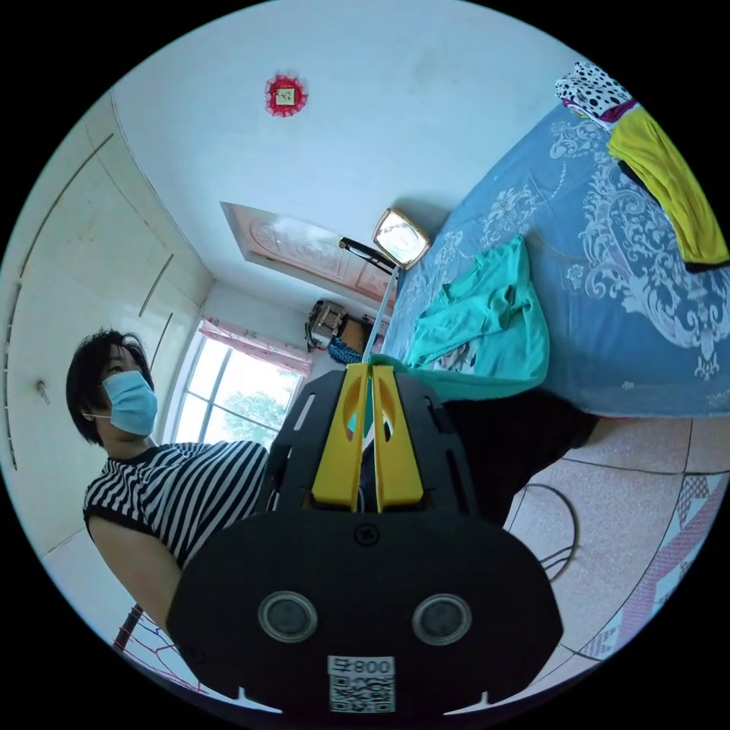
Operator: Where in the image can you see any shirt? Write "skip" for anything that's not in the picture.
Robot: (495, 327)
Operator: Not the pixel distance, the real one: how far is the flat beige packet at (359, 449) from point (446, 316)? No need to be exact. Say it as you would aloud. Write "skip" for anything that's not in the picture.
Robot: skip
